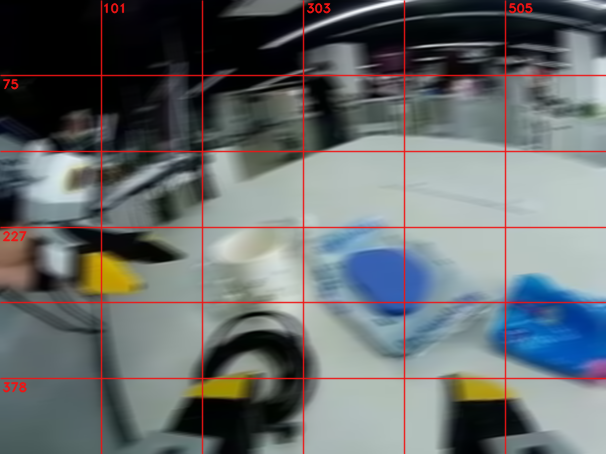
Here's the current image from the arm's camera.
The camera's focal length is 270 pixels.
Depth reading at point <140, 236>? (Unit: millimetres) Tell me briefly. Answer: Around 257 millimeters.
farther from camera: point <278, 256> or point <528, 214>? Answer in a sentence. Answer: Point <528, 214> is the farther one.
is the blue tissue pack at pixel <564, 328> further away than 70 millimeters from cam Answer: yep
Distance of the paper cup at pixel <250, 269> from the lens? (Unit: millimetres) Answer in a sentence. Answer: The camera is 229 millimeters from the paper cup at pixel <250, 269>.
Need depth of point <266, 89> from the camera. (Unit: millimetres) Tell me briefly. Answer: Somewhere near 4989 millimeters.
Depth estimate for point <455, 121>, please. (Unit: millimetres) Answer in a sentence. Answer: I'd say 1308 millimeters.
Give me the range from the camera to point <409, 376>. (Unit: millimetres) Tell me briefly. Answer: Maybe 171 millimeters.
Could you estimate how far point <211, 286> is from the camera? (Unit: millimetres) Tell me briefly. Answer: 323 millimeters or so.
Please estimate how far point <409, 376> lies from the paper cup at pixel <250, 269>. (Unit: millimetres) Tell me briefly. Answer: About 156 millimeters apart.
